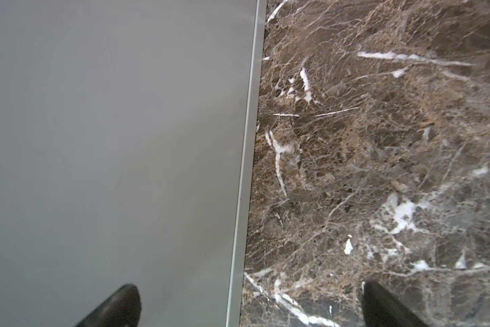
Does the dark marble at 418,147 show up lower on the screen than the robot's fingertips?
No
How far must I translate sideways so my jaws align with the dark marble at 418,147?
Right by 13.4 centimeters
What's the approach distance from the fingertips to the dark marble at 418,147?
10.4 centimeters
